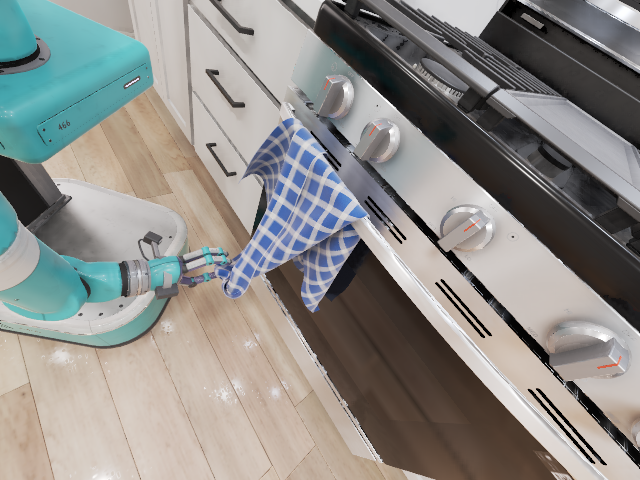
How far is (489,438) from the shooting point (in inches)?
14.33

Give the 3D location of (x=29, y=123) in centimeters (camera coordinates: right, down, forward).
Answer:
(-34.8, -13.9, 28.4)

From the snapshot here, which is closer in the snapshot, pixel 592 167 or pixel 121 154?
pixel 592 167

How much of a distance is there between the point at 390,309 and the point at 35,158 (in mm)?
559

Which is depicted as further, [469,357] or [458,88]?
[458,88]

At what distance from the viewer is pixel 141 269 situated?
375 mm

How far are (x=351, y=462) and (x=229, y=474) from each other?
1.309 ft

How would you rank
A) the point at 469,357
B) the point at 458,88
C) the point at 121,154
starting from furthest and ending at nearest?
the point at 121,154 → the point at 458,88 → the point at 469,357

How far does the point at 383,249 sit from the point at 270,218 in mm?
215

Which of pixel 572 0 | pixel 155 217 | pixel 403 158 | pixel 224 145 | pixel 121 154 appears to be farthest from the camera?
pixel 121 154

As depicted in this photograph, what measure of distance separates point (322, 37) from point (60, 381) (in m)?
1.070

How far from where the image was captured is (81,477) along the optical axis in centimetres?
59.6

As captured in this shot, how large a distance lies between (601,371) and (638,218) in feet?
0.461

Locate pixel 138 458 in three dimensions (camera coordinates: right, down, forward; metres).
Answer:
(-0.495, 0.596, 0.647)

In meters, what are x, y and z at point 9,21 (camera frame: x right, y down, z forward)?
(-0.363, -0.256, 0.277)

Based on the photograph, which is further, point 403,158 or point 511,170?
point 403,158

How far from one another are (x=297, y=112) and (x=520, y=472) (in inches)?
26.15

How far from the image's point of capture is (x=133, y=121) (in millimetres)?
1291

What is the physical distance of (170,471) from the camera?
2.148 ft

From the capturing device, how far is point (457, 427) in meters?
0.404

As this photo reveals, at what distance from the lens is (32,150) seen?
0.299 m

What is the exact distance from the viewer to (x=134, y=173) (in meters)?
1.119

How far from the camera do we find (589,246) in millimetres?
223
